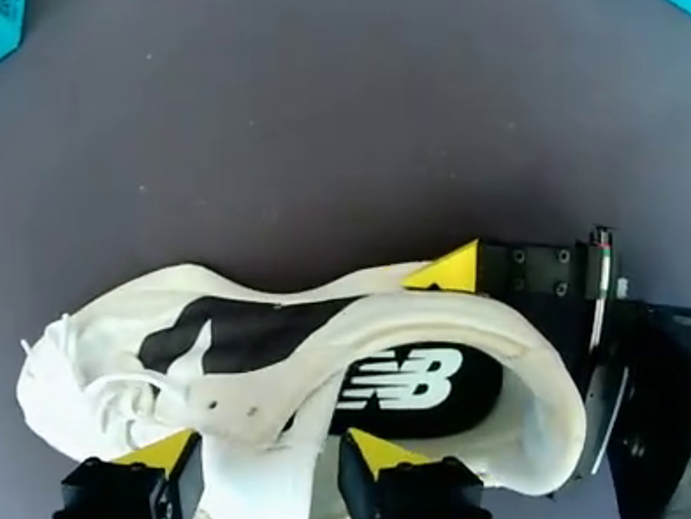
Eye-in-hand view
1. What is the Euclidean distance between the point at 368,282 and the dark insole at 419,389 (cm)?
Roughly 5.8 cm.
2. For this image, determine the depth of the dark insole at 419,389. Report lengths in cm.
Around 16.7 cm.
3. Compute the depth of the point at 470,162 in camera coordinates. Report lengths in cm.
The depth is 19.7 cm.
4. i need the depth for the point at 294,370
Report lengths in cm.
That's 11.2 cm.
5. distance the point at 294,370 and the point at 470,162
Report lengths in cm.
My estimate is 15.0 cm.
